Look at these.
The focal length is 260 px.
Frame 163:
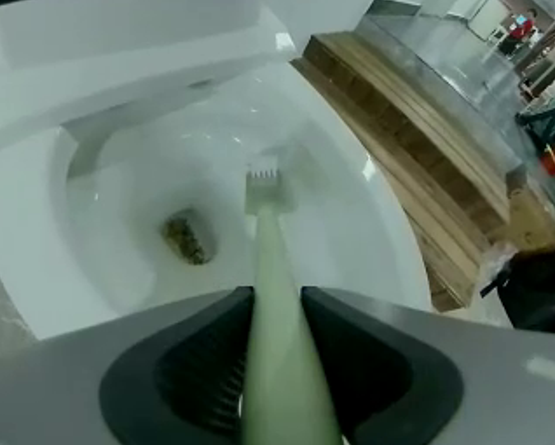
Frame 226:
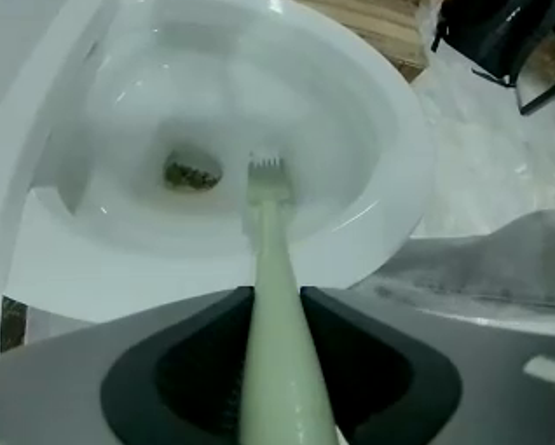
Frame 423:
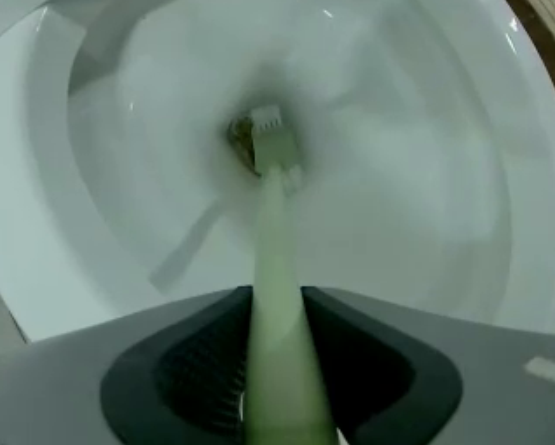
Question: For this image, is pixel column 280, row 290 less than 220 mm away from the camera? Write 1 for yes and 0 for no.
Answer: 1

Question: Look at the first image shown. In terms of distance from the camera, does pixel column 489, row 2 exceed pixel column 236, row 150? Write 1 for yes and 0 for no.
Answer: 1

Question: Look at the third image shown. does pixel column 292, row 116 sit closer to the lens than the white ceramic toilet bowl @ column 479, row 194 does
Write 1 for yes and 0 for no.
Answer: 0

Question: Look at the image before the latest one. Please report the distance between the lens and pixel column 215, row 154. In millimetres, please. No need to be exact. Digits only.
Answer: 430

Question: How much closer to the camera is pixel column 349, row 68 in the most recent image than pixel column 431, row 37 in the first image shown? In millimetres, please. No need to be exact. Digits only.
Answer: 924

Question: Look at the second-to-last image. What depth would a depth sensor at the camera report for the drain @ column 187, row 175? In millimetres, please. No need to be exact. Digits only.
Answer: 461

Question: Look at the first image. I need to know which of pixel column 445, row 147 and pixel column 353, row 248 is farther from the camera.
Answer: pixel column 445, row 147

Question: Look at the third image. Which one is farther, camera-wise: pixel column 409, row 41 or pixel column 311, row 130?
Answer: pixel column 311, row 130

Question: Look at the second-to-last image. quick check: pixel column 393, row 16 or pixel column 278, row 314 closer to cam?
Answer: pixel column 278, row 314

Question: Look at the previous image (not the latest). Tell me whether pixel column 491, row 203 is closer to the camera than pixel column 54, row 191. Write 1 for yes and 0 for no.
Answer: 0

